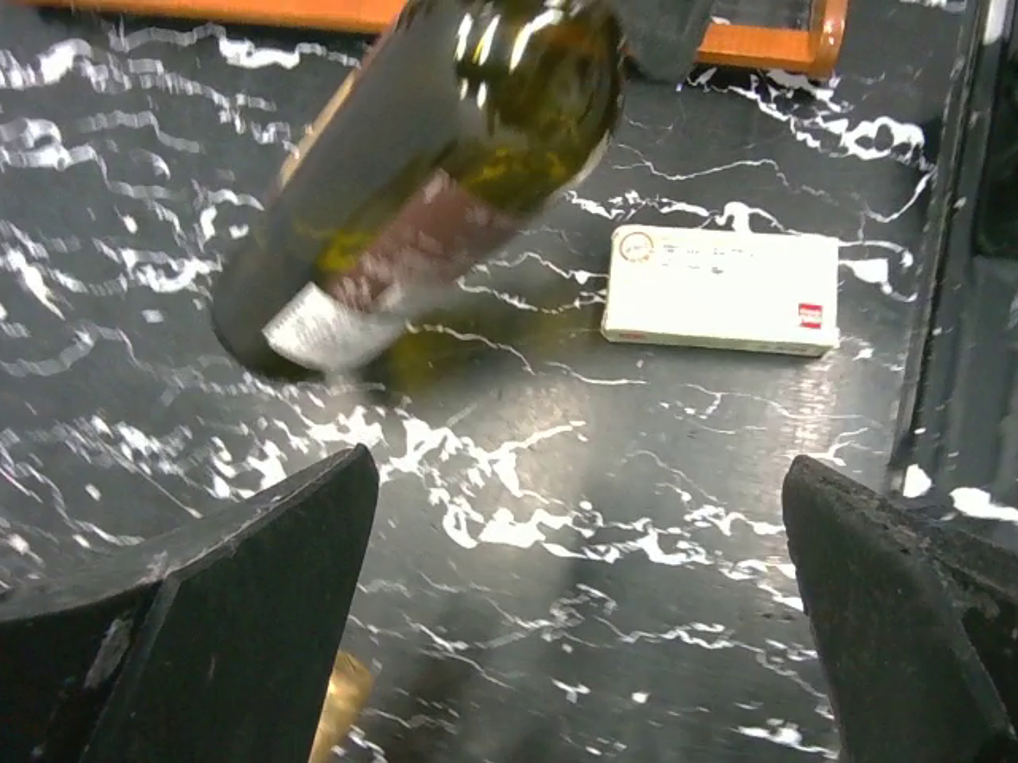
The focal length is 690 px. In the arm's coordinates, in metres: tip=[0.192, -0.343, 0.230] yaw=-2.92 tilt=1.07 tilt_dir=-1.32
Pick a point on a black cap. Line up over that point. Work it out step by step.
Black cap: pixel (660, 40)
Spot straight below the gripper: (602, 499)
Error right in the picture ≈ 0.022 m
Error up in the picture ≈ 0.110 m
Picture right, in the arm's axes = (cos(yaw), sin(yaw)) = (cos(-2.92), sin(-2.92)) = (-0.976, -0.220)
Picture up, in the arm's axes = (-sin(yaw), cos(yaw)) = (0.220, -0.976)
Move = error right × picture right + error up × picture up = 0.022 × (-0.976, -0.220) + 0.110 × (0.220, -0.976) = (0.003, -0.112) m
Target = tip + move = (0.192, -0.343) + (0.003, -0.112) = (0.195, -0.455) m
Distance to move = √(0.003² + (-0.112)²) = 0.112 m
Already lined up (within 0.02 m)? 0.112 ≥ 0.02, so no
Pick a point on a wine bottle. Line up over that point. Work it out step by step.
Wine bottle: pixel (465, 126)
Spot straight below the gripper: (602, 499)
Error right in the picture ≈ -0.033 m
Error up in the picture ≈ 0.099 m
Picture right, in the arm's axes = (cos(yaw), sin(yaw)) = (cos(-2.92), sin(-2.92)) = (-0.976, -0.220)
Picture up, in the arm's axes = (-sin(yaw), cos(yaw)) = (0.220, -0.976)
Move = error right × picture right + error up × picture up = -0.033 × (-0.976, -0.220) + 0.099 × (0.220, -0.976) = (0.054, -0.089) m
Target = tip + move = (0.192, -0.343) + (0.054, -0.089) = (0.246, -0.432) m
Distance to move = √(0.054² + (-0.089)²) = 0.104 m
Already lined up (within 0.02 m)? 0.104 ≥ 0.02, so no
